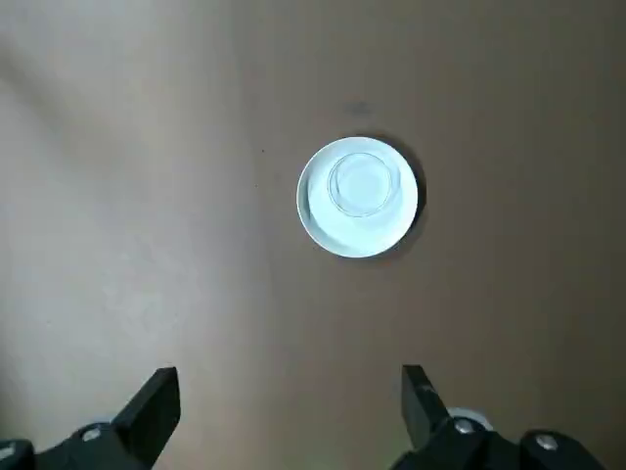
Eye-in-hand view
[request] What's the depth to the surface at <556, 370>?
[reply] Around 24.2 in.
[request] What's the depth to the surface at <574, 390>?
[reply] Around 24.3 in.
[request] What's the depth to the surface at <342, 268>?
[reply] Around 24.4 in.
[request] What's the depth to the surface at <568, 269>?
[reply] Around 23.1 in.
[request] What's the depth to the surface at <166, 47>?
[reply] Around 22.8 in.
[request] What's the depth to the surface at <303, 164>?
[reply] Around 23.4 in.
